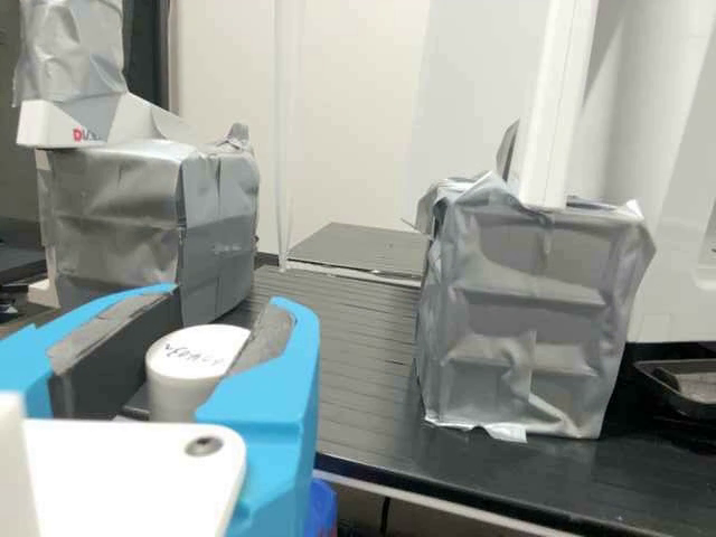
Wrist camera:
depth of pixel <323, 364>
Tell me briefly.
=> The camera is 0.295 m from pixel <323, 364>.
In terms of distance to the camera, which is greater: pixel <336, 48> or pixel <594, 393>? Tell me briefly.
=> Pixel <336, 48> is the more distant one.
Who's farther from the camera here, pixel <327, 58> or pixel <671, 66>? Tell me briefly.
=> Pixel <327, 58> is the farther one.
Now find how far pixel <288, 138> is from pixel <336, 48>. Tell me briefly.
=> My estimate is 0.873 m.
What's the spatial distance between pixel <152, 170> and pixel <671, 66>? Tell me briefly.
=> Around 0.270 m, point to point.
